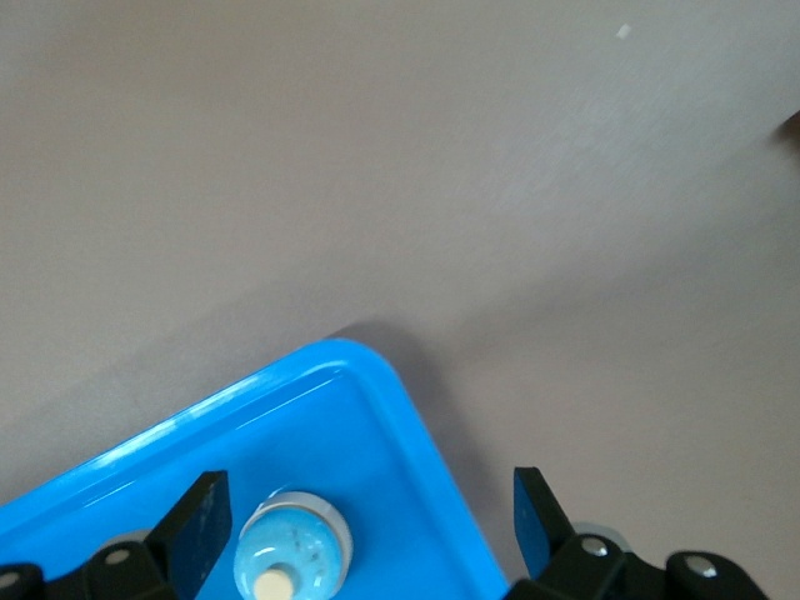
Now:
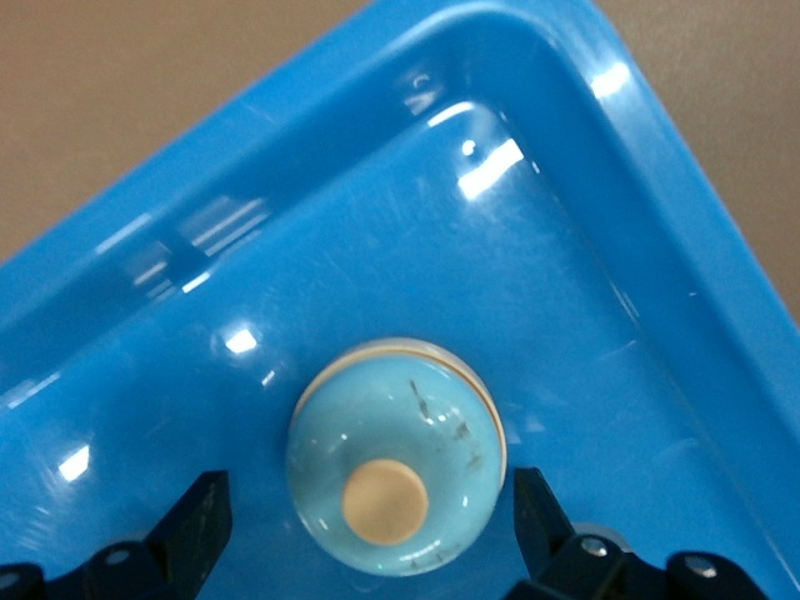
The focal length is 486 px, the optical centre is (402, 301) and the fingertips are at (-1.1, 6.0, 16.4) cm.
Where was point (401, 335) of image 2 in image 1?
[304, 490]
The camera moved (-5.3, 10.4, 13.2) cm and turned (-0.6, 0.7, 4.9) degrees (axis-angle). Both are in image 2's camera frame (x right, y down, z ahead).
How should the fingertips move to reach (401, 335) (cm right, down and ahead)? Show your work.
In image 1: (304, 490)
Lens distortion: small
Without the rotation = (304, 490) rotated by (0.6, -0.7, -4.9) degrees = (315, 493)
Parallax in y = 493 - 335 = 158 px
Pixels from centre = 493 - 301 = 192 px
Depth = (focal length * move down - pixels from centre * move ahead) / parallax = (486 * 10.4 - 192 * 13.2) / 158 = (5054.4 - 2534.4) / 158 = 2520 / 158 = 15.9 cm
Right of the camera = (x - centre x) * depth / focal length = (401 - 402) * 15.9 / 486 = 0.0 cm
Down from the camera = (y - centre y) * depth / focal length = (335 - 301) * 15.9 / 486 = 1.1 cm
From the fingertips = (right, down, depth) - fingertips = (0.0, 1.1, 15.9) - (-1.1, 6.0, 16.4) = (1.1, -4.9, -0.5) cm
Would closing now pinch that exact spot? no
